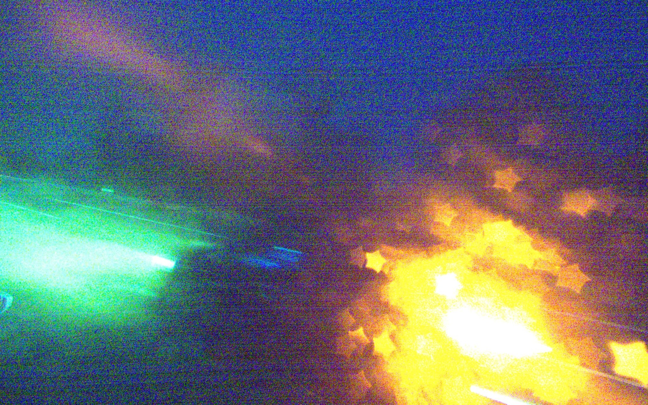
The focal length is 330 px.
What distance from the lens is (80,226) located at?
1094 cm

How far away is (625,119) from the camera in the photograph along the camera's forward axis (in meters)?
1.26

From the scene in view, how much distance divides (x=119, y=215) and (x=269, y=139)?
22.6 m

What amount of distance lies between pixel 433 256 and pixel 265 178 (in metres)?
35.1

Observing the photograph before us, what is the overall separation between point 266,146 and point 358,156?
1226 cm

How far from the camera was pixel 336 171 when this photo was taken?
30228 mm

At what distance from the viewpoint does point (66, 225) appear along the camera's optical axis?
10.8 m

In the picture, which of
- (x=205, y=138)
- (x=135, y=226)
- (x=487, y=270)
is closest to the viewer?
(x=487, y=270)

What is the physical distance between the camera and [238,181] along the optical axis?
35.9 meters

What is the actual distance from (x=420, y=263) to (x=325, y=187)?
3267cm

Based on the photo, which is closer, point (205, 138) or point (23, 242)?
point (23, 242)

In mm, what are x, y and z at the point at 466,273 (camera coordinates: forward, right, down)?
(2026, 860, 363)

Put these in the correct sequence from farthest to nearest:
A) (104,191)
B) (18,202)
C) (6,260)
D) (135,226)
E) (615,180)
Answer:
(104,191) > (18,202) > (135,226) > (6,260) > (615,180)

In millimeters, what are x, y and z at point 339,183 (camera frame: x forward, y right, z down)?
(30572, 1240, -2489)

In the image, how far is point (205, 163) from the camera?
44.1 metres

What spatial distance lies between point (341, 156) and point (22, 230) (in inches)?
1143

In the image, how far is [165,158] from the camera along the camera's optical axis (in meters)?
51.9

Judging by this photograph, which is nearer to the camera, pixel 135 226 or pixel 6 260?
pixel 6 260

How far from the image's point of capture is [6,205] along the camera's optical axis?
14.5 m

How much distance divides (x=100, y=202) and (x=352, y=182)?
24.5 metres

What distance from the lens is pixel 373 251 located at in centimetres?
367

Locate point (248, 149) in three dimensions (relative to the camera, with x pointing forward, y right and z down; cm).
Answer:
(4475, -1040, -811)

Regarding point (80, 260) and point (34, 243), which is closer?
point (80, 260)
